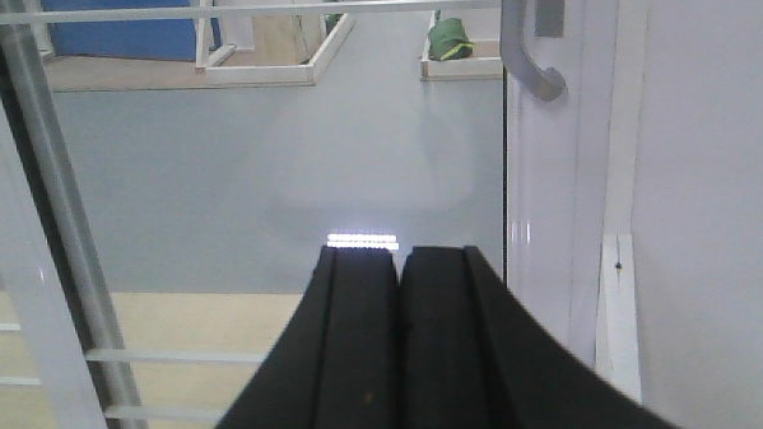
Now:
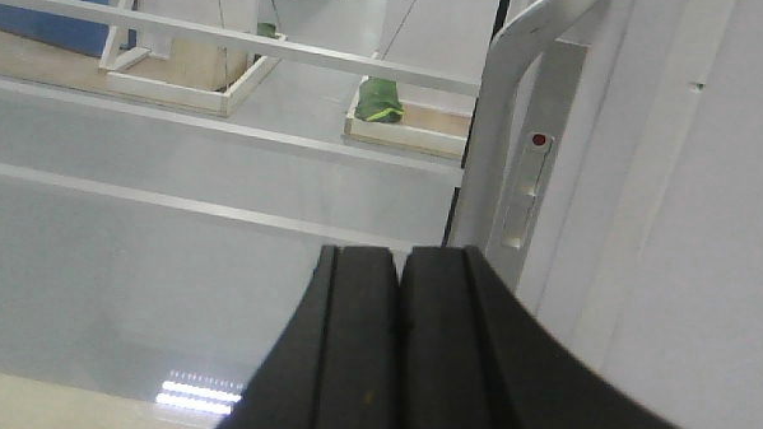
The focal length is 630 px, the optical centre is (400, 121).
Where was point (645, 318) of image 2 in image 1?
[664, 1]
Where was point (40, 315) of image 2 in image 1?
[234, 118]
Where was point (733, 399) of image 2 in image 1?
[749, 52]
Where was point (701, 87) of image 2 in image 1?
out of view
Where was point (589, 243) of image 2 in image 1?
out of view
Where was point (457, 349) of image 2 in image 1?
on the gripper
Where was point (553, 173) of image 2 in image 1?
out of view
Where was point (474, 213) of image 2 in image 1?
out of view
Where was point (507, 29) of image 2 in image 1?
out of view
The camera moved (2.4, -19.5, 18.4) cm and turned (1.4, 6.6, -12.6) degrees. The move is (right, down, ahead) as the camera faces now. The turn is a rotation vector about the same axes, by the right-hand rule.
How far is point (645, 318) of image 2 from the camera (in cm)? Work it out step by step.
Same point in image 1: (664, 1)
Lens distortion: small
With the camera's turn undone = (664, 1) rotated by (-1.4, -6.6, 12.6) degrees = (599, 71)
Shift in y = 71 - 318 = -247 px
Pixels from centre = 71 - 121 = -50 px
Depth = (focal length · move down - pixels from centre · move ahead) / shift = (630 · (-19.5) - (-50) · 18.4) / (-247) = (-12285 - (-920)) / (-247) = -11365 / (-247) = 46.0 cm
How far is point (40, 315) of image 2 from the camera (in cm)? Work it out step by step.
Same point in image 1: (234, 118)
Lens distortion: small
With the camera's turn undone = (234, 118) rotated by (-1.4, -6.6, 12.6) degrees = (157, 88)
Shift in y = 88 - 315 = -227 px
Pixels from centre = 88 - 121 = -33 px
Depth = (focal length · move down - pixels from centre · move ahead) / shift = (630 · (-19.5) - (-33) · 18.4) / (-227) = (-12285 - (-607.2)) / (-227) = -11677.8 / (-227) = 51.4 cm
